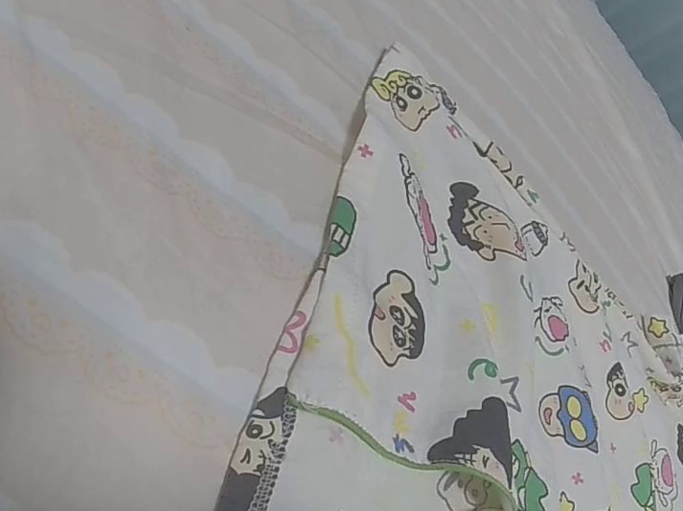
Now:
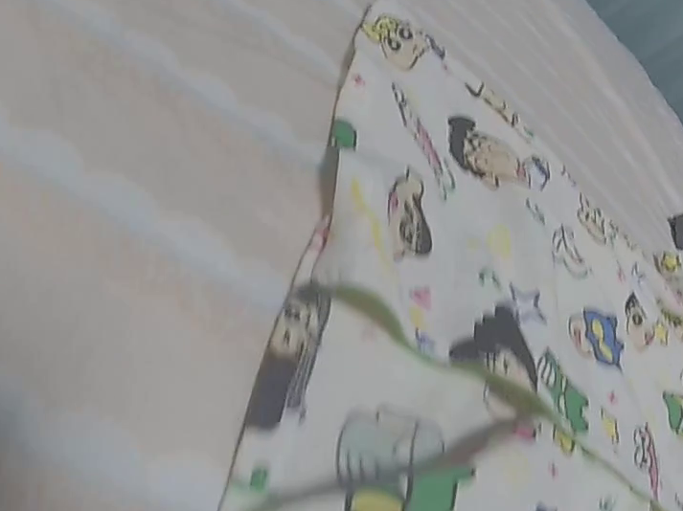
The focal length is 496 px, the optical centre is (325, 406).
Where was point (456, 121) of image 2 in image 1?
[459, 187]
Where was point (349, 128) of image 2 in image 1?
[349, 207]
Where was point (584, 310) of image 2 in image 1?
[560, 387]
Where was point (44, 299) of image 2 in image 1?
[18, 421]
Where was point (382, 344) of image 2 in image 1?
[349, 446]
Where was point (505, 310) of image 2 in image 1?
[492, 404]
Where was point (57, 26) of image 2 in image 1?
[47, 86]
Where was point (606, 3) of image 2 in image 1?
[634, 36]
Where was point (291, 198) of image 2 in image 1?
[277, 294]
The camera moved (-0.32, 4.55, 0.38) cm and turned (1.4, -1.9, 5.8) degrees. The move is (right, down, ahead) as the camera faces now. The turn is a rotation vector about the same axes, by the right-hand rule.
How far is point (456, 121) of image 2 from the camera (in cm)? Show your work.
Match in image 1: (459, 187)
Lens distortion: too large to triangulate
Depth ≈ 27.8 cm
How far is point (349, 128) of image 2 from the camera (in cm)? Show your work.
Match in image 1: (349, 207)
Lens distortion: too large to triangulate
Depth ≈ 21.7 cm
